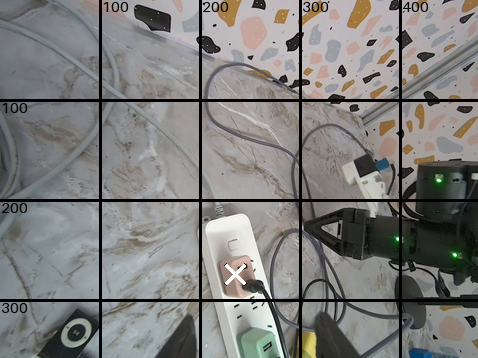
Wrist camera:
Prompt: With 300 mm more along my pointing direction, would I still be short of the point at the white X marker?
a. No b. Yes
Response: a

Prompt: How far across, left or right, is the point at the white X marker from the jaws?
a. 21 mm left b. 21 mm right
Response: a

